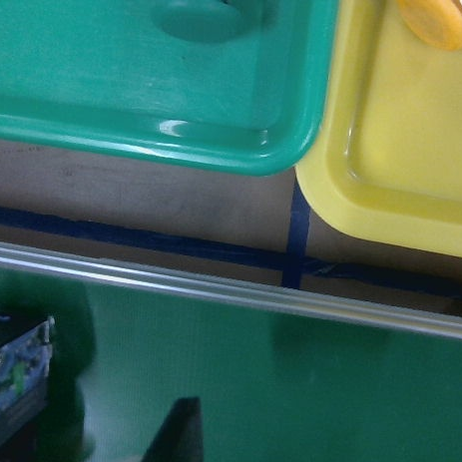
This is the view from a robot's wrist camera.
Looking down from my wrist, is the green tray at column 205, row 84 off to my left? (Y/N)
Y
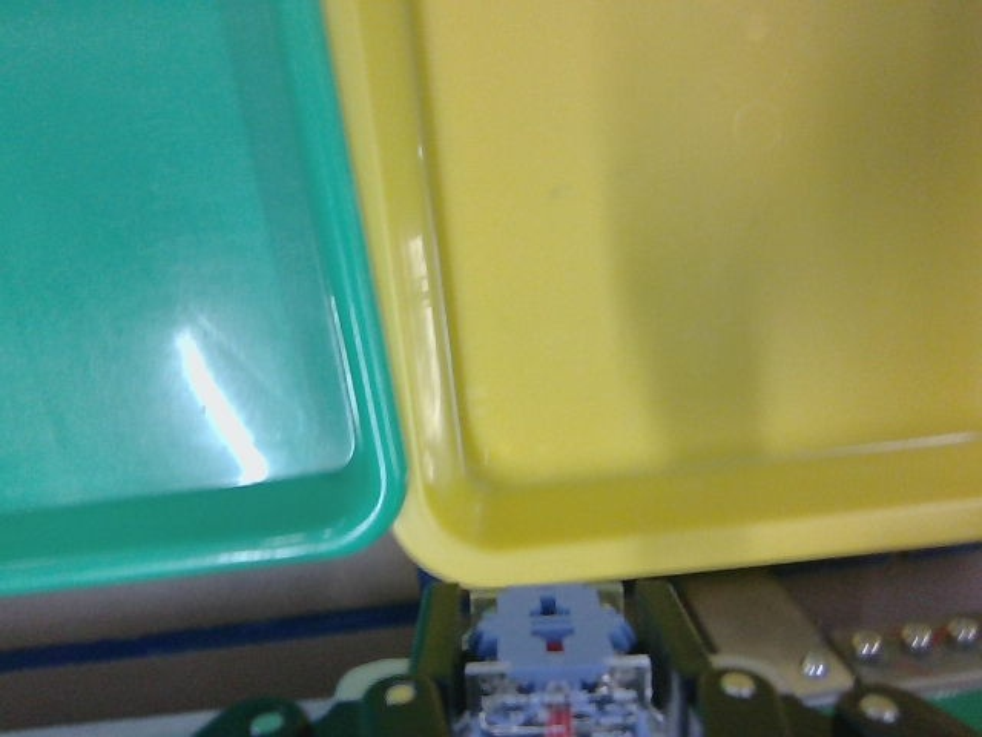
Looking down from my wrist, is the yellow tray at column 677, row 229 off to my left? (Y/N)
N
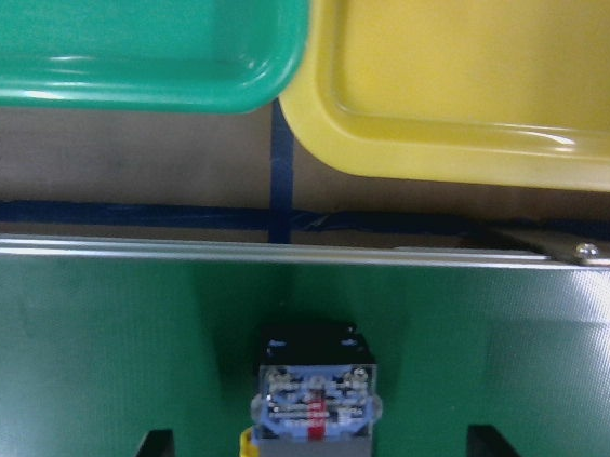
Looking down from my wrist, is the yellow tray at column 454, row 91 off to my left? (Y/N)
N
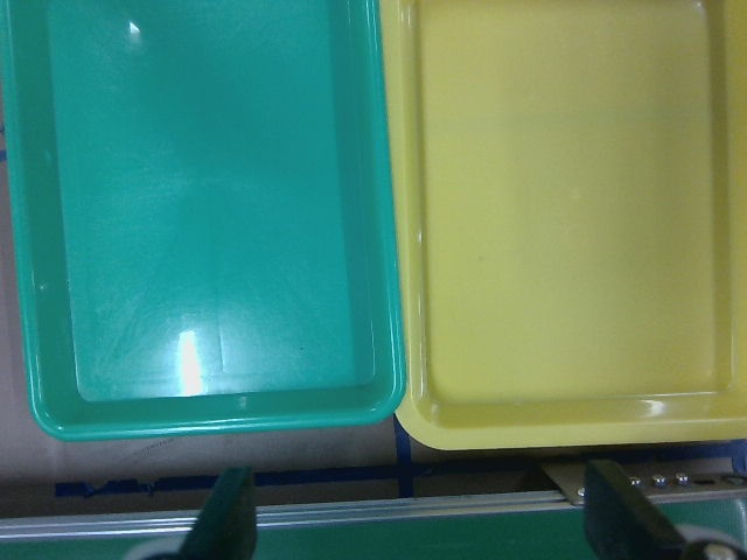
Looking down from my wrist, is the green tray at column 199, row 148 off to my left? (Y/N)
Y
